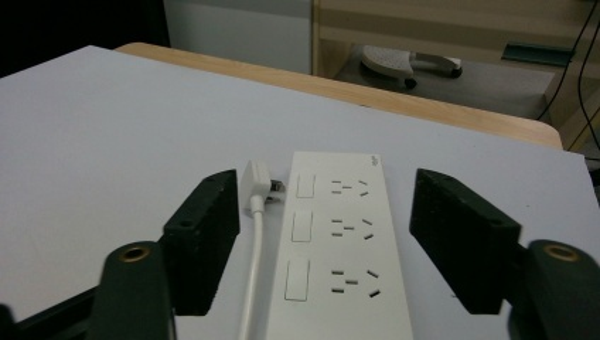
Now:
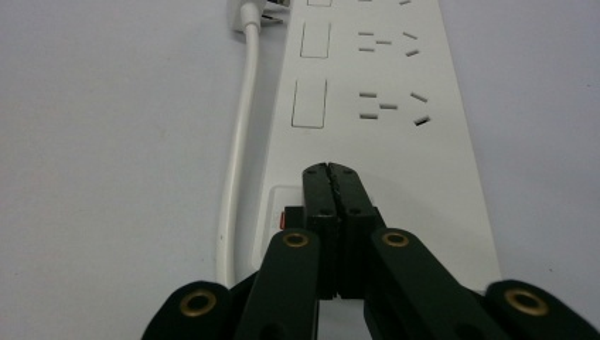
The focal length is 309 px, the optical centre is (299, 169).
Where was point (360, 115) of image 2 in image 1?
[331, 289]
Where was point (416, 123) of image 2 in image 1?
[370, 295]
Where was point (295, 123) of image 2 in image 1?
[287, 297]
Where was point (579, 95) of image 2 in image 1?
hidden
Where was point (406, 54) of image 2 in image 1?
[364, 237]
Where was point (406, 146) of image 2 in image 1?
[363, 315]
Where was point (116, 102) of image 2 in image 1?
hidden
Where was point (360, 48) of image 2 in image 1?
[332, 233]
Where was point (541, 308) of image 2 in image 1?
on the gripper
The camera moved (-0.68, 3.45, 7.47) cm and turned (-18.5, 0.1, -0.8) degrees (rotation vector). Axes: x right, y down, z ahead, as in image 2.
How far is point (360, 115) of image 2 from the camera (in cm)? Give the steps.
In image 1: (331, 289)
Lens distortion: small
Corrected for the turn = (331, 289) rotated by (18.5, -0.1, 0.8) degrees = (327, 184)
Disparity in y = 184 - 115 = 69 px
Pixels from centre = 184 - 169 = 15 px
Depth = (focal length * move down - pixels from centre * move ahead) / disparity = (309 * 3.45 - 15 * 7.47) / 69 = (1066.05 - 112.05) / 69 = 954 / 69 = 13.8 cm
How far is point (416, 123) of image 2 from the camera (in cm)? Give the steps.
In image 1: (370, 295)
Lens distortion: small
Corrected for the turn = (370, 295) rotated by (18.5, -0.1, 0.8) degrees = (363, 190)
Disparity in y = 190 - 123 = 67 px
Pixels from centre = 190 - 169 = 21 px
Depth = (focal length * move down - pixels from centre * move ahead) / disparity = (309 * 3.45 - 21 * 7.47) / 67 = (1066.05 - 156.87) / 67 = 909.18 / 67 = 13.6 cm
